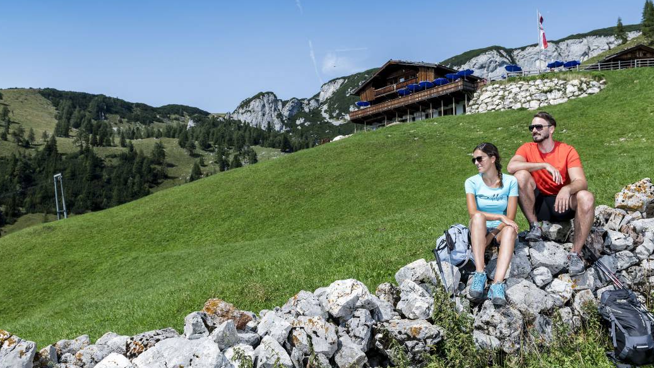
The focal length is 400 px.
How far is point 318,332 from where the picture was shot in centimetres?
585

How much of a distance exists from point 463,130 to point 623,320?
36.5m

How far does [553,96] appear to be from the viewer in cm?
4360

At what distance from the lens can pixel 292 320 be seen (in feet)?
20.3

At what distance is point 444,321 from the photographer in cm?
604

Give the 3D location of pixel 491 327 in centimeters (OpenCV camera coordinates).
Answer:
(260, 226, 613)

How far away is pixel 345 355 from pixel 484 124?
130ft

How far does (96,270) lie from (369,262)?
62.4 feet

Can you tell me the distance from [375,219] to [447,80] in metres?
43.0

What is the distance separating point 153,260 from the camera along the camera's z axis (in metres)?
22.6

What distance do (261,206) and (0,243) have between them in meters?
18.8

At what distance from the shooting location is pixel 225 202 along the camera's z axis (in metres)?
31.3

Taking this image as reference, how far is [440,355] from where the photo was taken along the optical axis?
19.7 ft

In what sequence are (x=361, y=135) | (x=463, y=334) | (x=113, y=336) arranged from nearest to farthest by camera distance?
(x=463, y=334) → (x=113, y=336) → (x=361, y=135)

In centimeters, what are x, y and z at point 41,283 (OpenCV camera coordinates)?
(-1539, 538, 2281)

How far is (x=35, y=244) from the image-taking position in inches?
1142

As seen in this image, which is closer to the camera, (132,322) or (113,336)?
(113,336)

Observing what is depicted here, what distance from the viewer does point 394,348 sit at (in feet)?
18.9

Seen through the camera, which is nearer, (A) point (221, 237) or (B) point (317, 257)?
(B) point (317, 257)

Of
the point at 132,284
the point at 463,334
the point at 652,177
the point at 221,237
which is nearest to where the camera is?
the point at 463,334

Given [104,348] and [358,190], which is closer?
[104,348]

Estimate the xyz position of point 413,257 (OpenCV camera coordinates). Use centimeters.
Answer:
(234, 197, 1056)

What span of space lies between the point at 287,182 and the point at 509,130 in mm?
21583
